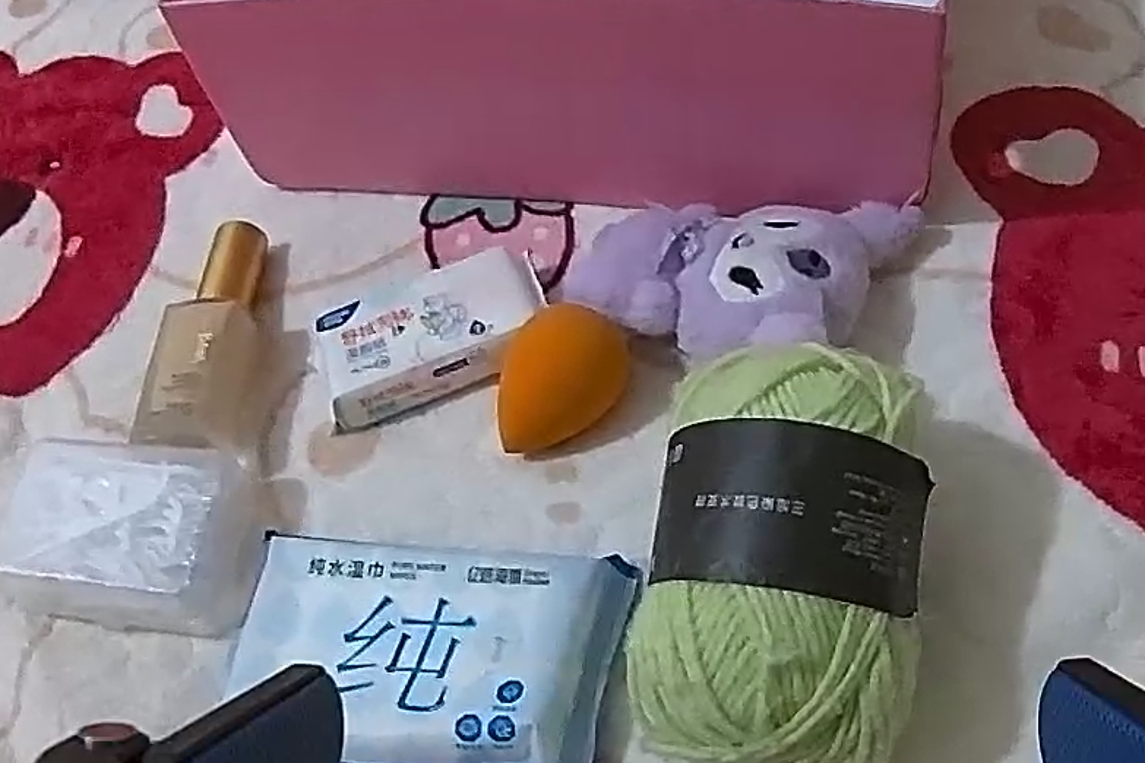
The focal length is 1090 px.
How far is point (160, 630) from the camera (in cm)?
33.6
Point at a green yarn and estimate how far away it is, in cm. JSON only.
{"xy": [783, 570], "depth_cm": 25.9}
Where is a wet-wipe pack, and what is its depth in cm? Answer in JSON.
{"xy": [432, 668], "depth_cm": 30.4}
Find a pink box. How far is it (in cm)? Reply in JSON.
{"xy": [582, 73], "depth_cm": 33.8}
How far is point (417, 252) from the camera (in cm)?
41.3
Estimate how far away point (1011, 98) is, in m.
0.413
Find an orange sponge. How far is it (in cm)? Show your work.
Pixel: (560, 380)
Edge pixels: (555, 447), (575, 304)
Size in pixels = √((575 − 555)² + (447 − 304)²) = 144 px
Real size ≈ 4.7 cm
Depth = focal length × real size ÷ size in pixels = 1090 × 4.7 ÷ 144 = 35.6 cm
